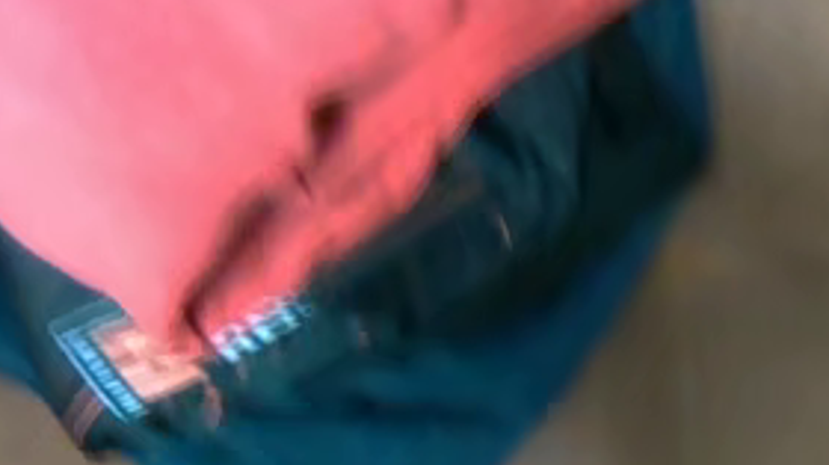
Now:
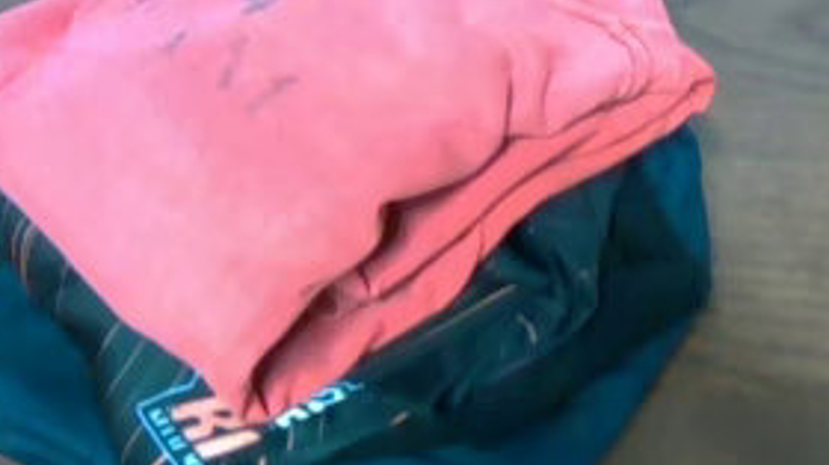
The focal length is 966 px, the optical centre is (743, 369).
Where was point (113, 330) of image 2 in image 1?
[17, 250]
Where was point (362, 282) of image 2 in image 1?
[302, 189]
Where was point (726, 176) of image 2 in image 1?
[727, 8]
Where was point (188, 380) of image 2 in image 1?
[112, 307]
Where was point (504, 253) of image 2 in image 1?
[468, 137]
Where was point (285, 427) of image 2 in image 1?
[233, 360]
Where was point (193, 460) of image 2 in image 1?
[131, 401]
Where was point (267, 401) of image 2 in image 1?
[206, 330]
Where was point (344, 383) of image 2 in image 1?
[296, 305]
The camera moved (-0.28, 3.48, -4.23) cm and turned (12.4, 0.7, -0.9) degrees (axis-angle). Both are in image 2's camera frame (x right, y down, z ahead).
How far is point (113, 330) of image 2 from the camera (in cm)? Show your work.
Match in image 1: (17, 250)
Lens distortion: too large to triangulate
Depth ≈ 31.4 cm
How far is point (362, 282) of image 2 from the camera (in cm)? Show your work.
Match in image 1: (302, 189)
Lens distortion: small
With the camera's turn undone = (302, 189) rotated by (-12.4, -0.7, 0.9) degrees = (297, 393)
Disparity in y = 393 - 282 = 111 px
Pixels from centre = 393 - 369 = 24 px
Depth = (focal length * move down - pixels from centre * move ahead) / disparity = (966 * 3.48 - 24 * (-4.23)) / 111 = (3361.68 - (-101.52)) / 111 = 3463.2 / 111 = 31.2 cm
